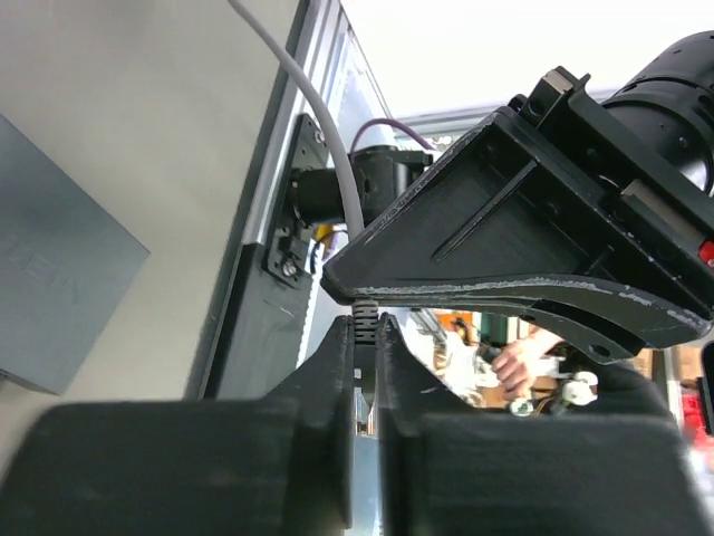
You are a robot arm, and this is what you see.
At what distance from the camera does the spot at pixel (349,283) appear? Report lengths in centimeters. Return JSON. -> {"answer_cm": 14.6}
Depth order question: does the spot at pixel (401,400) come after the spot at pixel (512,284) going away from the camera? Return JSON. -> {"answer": false}
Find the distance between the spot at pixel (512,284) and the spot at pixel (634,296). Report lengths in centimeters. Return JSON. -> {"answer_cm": 3.7}
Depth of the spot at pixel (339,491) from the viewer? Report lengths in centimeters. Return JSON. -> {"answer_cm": 6.1}
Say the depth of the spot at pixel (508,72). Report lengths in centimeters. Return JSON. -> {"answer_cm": 69.6}
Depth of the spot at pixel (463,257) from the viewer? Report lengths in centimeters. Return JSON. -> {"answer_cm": 15.1}
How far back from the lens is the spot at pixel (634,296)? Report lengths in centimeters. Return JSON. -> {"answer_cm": 13.7}
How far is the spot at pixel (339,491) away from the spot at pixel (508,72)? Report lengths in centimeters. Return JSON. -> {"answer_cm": 76.2}
